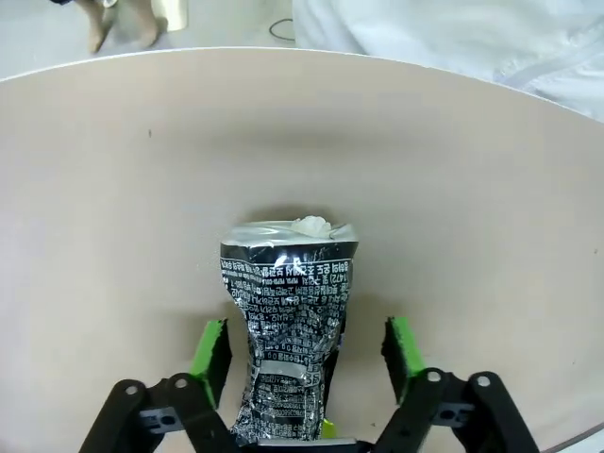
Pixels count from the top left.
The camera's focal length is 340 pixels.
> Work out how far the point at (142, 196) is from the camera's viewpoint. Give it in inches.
~6.4 inches
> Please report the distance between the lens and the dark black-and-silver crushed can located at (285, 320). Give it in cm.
~12.1 centimetres
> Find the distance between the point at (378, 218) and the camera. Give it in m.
~0.167 metres
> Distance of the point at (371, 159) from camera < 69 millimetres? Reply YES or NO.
NO
